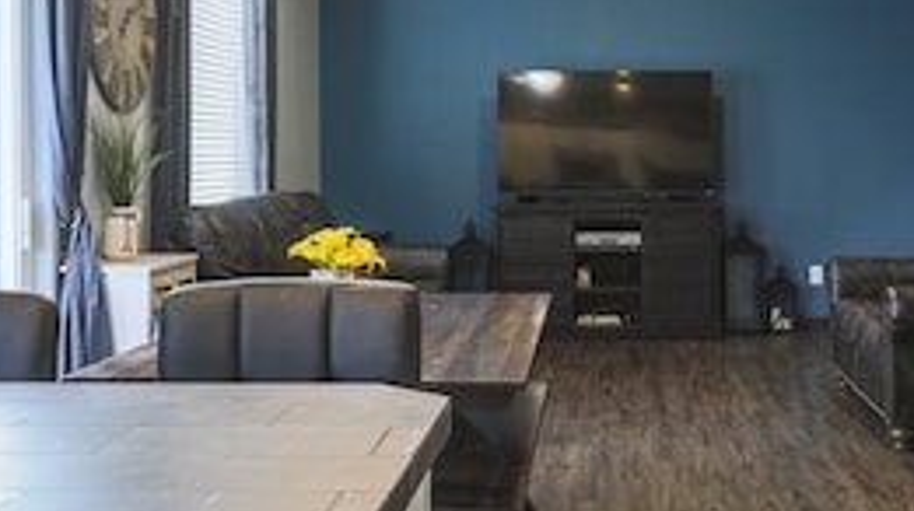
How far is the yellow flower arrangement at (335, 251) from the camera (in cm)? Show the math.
Opposite edges: (286, 253), (383, 253)
Actual span: about 27.9 cm
Apparent span = 383 - 286 = 97 px
Focal length: about 1480 px
Depth = focal length * actual span / apparent span = 1480 * 27.9 / 97 = 425.7 cm
